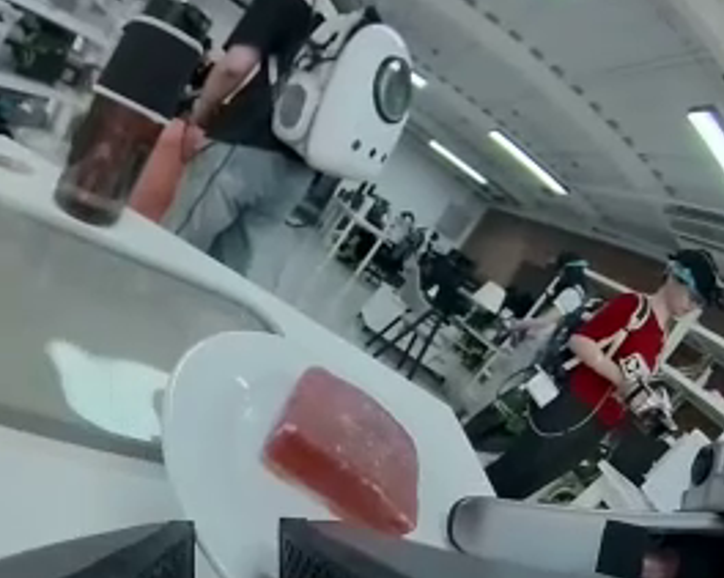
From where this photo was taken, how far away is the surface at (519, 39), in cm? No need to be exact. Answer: 335
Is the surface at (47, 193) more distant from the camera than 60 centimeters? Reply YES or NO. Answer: NO
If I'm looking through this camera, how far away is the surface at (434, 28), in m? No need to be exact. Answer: 3.70
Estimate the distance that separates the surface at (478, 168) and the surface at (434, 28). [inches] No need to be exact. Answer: 73
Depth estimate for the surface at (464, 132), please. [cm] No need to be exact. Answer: 500
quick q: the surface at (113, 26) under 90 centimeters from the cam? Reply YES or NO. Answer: NO
